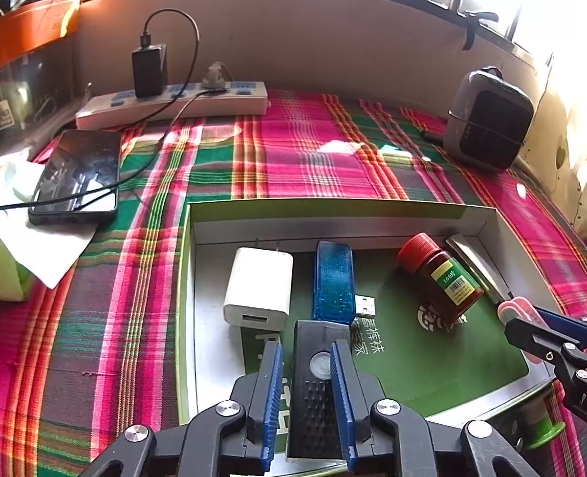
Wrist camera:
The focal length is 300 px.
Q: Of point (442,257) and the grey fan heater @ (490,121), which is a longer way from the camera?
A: grey fan heater @ (490,121)
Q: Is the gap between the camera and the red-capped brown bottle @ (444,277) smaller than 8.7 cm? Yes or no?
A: No.
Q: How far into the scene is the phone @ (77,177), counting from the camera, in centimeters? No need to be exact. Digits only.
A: 20
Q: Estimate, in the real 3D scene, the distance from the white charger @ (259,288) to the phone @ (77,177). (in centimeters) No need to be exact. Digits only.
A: 19
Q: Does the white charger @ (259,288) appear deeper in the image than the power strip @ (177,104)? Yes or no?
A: No.
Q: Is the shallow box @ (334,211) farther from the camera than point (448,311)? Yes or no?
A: Yes.
